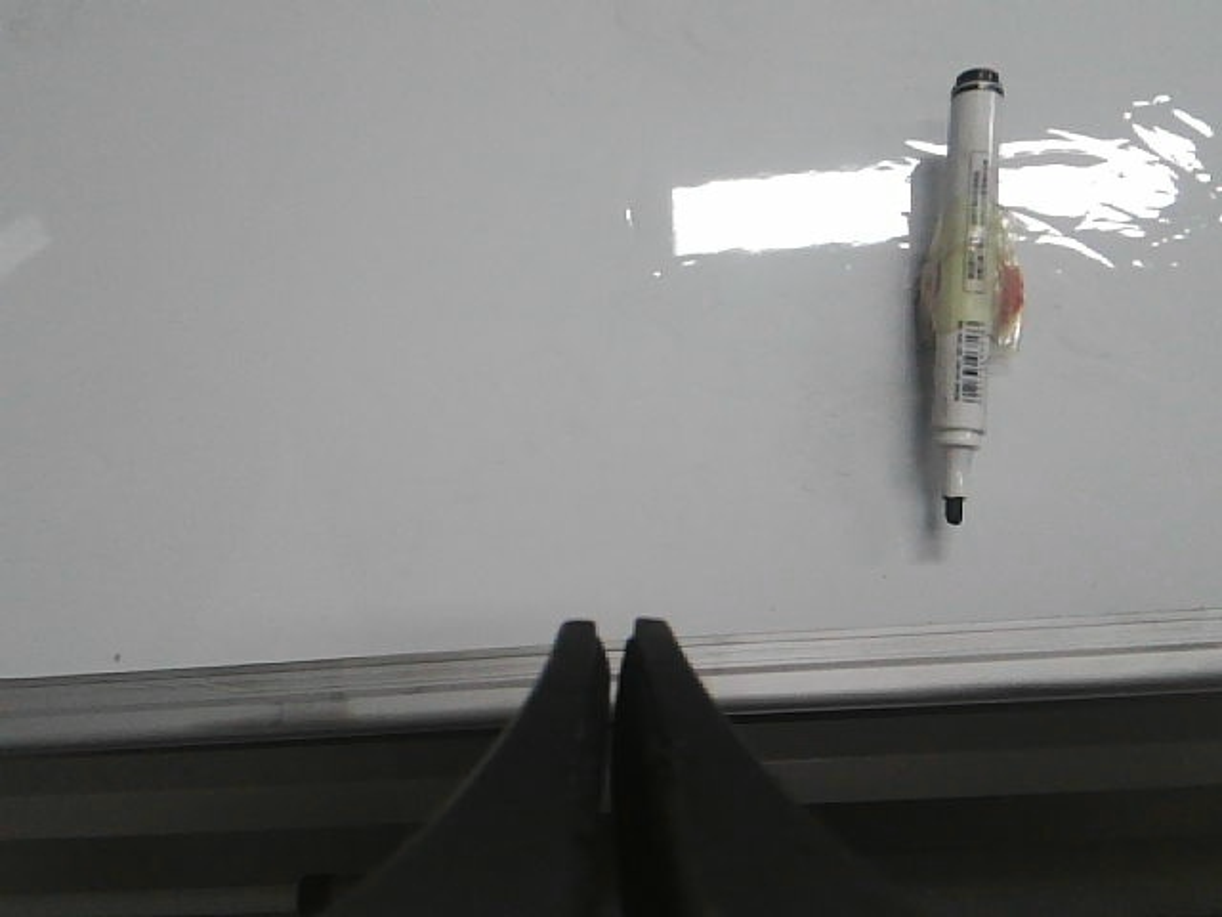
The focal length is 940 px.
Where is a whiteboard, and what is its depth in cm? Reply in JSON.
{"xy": [434, 325], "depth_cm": 30.0}
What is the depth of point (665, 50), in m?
0.324
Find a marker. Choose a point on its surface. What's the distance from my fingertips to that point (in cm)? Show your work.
Where the fingertips would meet: pixel (609, 688), depth: about 11.6 cm
Marker: pixel (965, 304), depth: about 27.0 cm
Forward = object depth - fingertip depth = 27.0 - 11.6 = 15.4 cm
Right of the fingertips: about 10.1 cm
Down from the fingertips: about -6.6 cm
Distance = sqrt(forward^2 + right^2 + down^2) = sqrt(15.4^2 + 10.1^2 + (-6.6)^2) = 19.6 cm
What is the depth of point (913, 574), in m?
0.276
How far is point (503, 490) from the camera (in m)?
0.285
